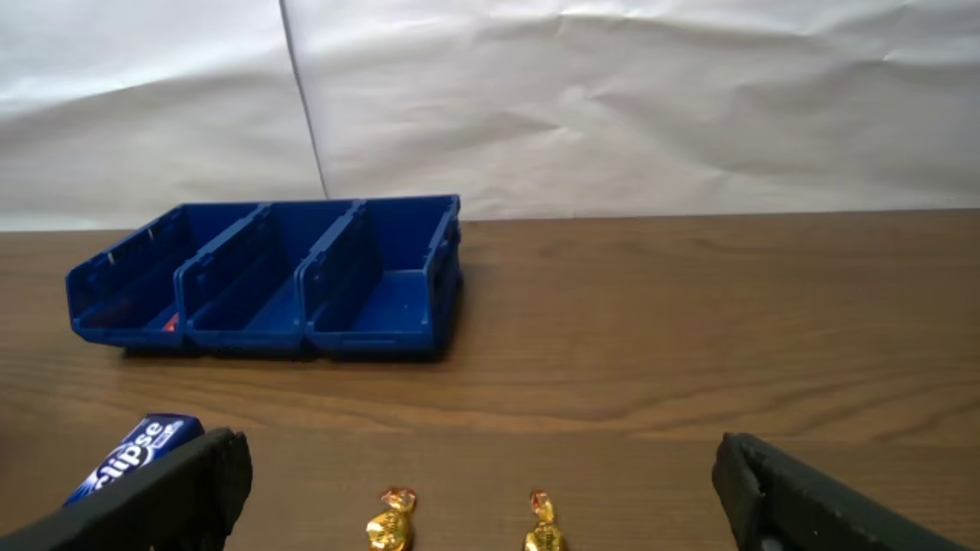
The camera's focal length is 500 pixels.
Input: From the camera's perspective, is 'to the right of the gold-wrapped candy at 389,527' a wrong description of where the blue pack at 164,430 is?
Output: yes
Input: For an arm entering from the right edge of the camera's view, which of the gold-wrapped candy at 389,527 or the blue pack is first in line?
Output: the gold-wrapped candy
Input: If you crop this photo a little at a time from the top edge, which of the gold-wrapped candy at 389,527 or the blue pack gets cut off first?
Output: the blue pack
